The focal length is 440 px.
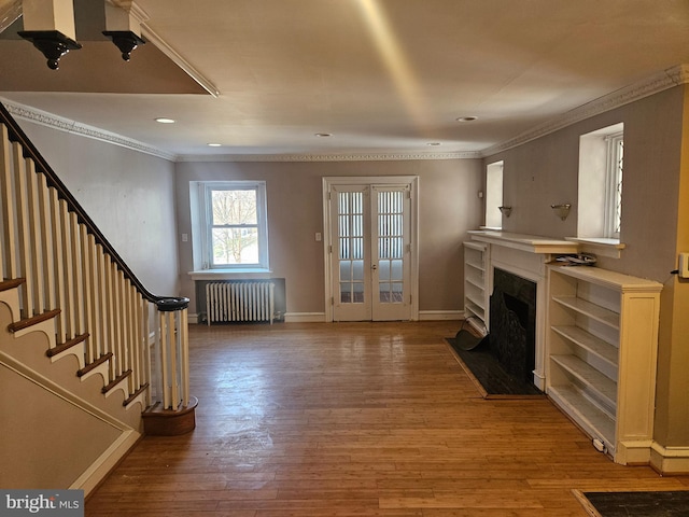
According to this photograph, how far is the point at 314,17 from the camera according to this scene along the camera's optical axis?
1.82 m

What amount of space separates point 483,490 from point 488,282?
303 cm

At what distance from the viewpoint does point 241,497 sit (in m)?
2.51

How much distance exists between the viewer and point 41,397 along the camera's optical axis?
221cm

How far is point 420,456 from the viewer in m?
2.90

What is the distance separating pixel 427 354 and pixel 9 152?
13.6ft

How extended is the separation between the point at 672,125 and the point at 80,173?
4564mm

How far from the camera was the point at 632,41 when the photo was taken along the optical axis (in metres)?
2.10

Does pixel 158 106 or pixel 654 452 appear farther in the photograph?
pixel 158 106

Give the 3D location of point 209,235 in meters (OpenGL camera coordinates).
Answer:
(-2.06, 0.35, -6.64)

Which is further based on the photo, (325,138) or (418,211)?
(418,211)

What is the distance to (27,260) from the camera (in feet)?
6.98

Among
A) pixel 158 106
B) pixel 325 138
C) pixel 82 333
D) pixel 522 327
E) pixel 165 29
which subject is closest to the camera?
pixel 165 29

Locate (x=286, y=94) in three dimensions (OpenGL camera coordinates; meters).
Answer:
(-0.40, 1.13, -3.01)

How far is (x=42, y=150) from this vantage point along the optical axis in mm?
3506

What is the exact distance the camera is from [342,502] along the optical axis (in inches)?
96.3

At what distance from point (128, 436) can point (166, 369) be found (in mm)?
496

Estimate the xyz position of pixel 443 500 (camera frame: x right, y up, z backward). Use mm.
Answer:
(557, -1366, -2461)

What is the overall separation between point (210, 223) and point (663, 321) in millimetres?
5704

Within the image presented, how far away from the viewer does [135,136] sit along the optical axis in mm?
4711

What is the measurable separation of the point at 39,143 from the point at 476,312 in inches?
204

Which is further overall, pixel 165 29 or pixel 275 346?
pixel 275 346

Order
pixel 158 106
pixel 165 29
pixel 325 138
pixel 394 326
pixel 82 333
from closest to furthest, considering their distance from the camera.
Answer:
pixel 165 29, pixel 82 333, pixel 158 106, pixel 325 138, pixel 394 326
